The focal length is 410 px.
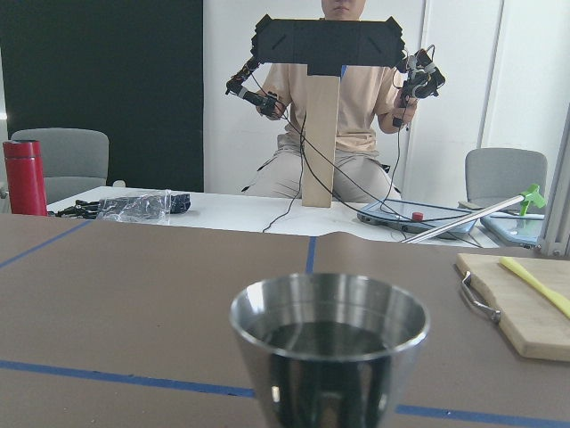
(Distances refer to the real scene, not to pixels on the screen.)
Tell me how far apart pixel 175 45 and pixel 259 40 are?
1.358 m

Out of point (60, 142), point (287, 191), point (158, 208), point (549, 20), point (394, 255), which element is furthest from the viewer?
point (549, 20)

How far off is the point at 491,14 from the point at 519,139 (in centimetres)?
72.9

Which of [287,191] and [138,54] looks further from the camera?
[138,54]

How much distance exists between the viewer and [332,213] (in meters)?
1.240

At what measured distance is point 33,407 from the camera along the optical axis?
30.7cm

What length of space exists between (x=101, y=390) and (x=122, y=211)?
719 millimetres

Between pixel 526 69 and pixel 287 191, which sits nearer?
pixel 287 191

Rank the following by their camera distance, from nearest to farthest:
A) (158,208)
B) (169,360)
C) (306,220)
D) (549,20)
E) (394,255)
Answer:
(169,360) → (394,255) → (158,208) → (306,220) → (549,20)

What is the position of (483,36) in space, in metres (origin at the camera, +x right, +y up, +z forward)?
(1.113, 1.015, 2.326)

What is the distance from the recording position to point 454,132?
97.69 inches

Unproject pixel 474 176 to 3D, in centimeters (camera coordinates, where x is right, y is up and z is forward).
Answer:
(94.0, 20.1, 206.3)

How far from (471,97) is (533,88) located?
1.144 ft

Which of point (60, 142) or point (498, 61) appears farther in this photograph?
point (498, 61)

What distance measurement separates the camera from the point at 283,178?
156.0cm

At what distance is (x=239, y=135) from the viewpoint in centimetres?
254.8

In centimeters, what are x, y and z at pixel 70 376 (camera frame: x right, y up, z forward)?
(-17.7, -13.2, 34.1)

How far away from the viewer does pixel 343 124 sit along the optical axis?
1.683 meters

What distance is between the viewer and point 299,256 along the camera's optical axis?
24.25 inches

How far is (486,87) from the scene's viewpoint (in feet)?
7.868

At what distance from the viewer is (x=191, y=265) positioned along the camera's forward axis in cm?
57.2

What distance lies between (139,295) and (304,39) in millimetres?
950

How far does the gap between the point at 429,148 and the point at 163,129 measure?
1.613 m
